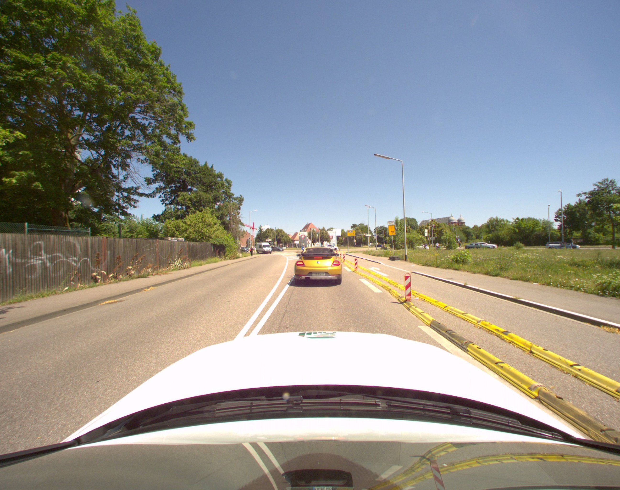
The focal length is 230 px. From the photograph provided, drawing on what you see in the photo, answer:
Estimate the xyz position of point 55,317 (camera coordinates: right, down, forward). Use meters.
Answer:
(-6.45, 1.81, 5.78)

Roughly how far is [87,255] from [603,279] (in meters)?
17.4

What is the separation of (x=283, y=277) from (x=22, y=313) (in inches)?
306

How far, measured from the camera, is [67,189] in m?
17.4

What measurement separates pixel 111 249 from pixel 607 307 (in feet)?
55.1

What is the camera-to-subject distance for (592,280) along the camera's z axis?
21.6ft

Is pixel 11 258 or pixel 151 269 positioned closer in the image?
pixel 11 258

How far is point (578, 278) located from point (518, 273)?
5.27ft

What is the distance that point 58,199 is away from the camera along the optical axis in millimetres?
15407

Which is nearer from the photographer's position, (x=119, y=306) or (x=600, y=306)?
(x=600, y=306)

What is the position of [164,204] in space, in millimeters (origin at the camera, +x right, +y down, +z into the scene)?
(-23502, -5972, 36318)

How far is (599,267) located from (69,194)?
30911mm

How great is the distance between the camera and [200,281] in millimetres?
11265

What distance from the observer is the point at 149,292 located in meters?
8.76

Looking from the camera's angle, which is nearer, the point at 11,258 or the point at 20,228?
the point at 11,258

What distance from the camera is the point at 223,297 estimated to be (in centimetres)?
728

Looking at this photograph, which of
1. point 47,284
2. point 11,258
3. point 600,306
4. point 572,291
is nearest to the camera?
point 600,306

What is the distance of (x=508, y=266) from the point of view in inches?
390

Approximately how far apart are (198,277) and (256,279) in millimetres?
4075

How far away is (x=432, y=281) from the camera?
9229 mm

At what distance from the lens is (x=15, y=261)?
7130mm

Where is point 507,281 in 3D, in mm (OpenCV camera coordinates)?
(7116, 1353, 8522)

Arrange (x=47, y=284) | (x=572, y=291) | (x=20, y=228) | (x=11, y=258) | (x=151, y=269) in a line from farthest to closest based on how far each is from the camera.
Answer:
1. (x=20, y=228)
2. (x=151, y=269)
3. (x=47, y=284)
4. (x=11, y=258)
5. (x=572, y=291)
